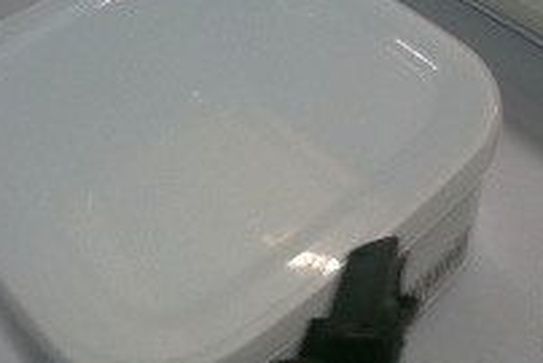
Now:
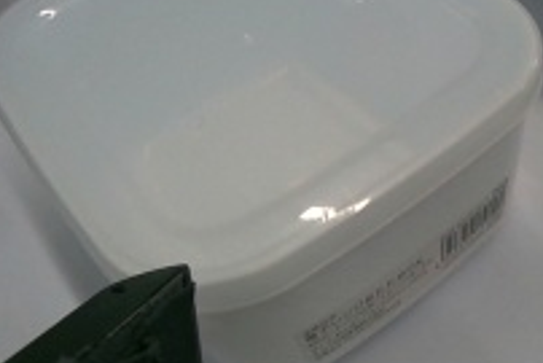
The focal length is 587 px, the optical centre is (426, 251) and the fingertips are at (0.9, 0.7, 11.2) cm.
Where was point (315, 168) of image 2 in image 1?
[290, 227]
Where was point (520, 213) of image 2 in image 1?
[481, 248]
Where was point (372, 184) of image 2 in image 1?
[355, 242]
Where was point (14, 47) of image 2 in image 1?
out of view
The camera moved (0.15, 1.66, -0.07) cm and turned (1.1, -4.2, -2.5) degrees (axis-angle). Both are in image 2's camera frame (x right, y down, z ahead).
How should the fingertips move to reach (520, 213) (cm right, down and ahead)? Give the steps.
Match in image 1: (481, 248)
Lens distortion: small
Corrected for the turn = (481, 248) rotated by (-1.1, 4.2, 2.5) degrees = (525, 263)
Shift in y = 263 − 213 = 50 px
Pixels from centre = 263 − 251 = 12 px
Depth = (focal length × move down − pixels from centre × move ahead) ÷ shift = (587 × 1.66 − 12 × (-0.07)) ÷ 50 = (974.42 − (-0.84)) ÷ 50 = 975.26 ÷ 50 = 19.5 cm
Right of the camera = (x − centre x) × depth ÷ focal length = (520 − 426) × 19.5 ÷ 587 = 3.1 cm
Down from the camera = (y − centre y) × depth ÷ focal length = (213 − 251) × 19.5 ÷ 587 = -1.3 cm
From the fingertips = (right, down, depth) − fingertips = (3.1, -1.3, 19.5) − (0.9, 0.7, 11.2) = (2.2, -2.0, 8.3) cm
If I closed now, would that point be between the fingertips? no
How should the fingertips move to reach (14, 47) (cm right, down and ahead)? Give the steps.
Match in image 1: out of view, so can't triangulate
Depth by eye ≈ 14.7 cm
Right of the camera = (x − centre x) × depth ÷ focal length = (14 − 426) × 14.7 ÷ 587 = -10.3 cm
Down from the camera = (y − centre y) × depth ÷ focal length = (47 − 251) × 14.7 ÷ 587 = -5.1 cm
From the fingertips = (right, down, depth) − fingertips = (-10.3, -5.1, 14.7) − (0.9, 0.7, 11.2) = (-11.2, -5.8, 3.5) cm
If I closed now, would that point be between the fingertips? no
